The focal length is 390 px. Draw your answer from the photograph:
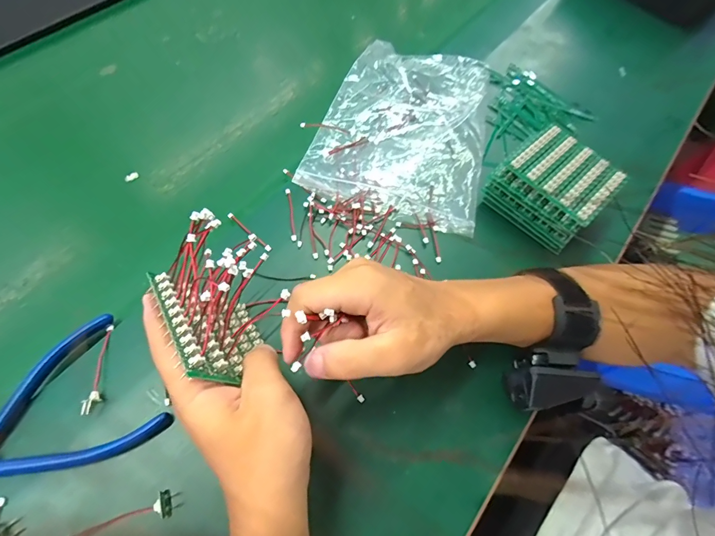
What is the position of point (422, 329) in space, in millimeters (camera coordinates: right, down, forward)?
(38, 36, 230)

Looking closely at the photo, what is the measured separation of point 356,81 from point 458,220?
21.5 centimetres

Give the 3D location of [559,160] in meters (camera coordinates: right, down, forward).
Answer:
(0.194, -0.104, 0.373)

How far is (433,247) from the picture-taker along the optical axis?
1.187 feet

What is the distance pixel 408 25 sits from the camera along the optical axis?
1.11 metres

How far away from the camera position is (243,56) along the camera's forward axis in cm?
48.6

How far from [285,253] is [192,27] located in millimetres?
368

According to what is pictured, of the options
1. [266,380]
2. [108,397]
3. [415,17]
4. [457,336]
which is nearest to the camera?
[266,380]

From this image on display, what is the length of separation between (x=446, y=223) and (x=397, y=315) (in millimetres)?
175

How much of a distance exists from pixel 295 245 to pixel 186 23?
0.37 m

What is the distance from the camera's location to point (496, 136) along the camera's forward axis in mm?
435

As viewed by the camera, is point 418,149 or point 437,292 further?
point 418,149

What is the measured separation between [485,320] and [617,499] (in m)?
0.31

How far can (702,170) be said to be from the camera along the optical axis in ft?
3.53

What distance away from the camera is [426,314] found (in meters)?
0.23

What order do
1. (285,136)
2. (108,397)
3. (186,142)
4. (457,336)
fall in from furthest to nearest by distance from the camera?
(186,142)
(285,136)
(108,397)
(457,336)

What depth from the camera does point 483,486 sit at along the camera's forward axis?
276mm

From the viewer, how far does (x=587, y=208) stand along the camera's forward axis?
1.240 ft

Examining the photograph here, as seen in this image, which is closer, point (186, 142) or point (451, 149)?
point (451, 149)

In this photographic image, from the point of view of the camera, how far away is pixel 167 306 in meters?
0.23

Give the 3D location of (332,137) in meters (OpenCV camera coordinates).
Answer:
(-0.026, -0.136, 0.406)

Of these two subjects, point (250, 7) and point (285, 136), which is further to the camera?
point (250, 7)

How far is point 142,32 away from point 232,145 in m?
0.23
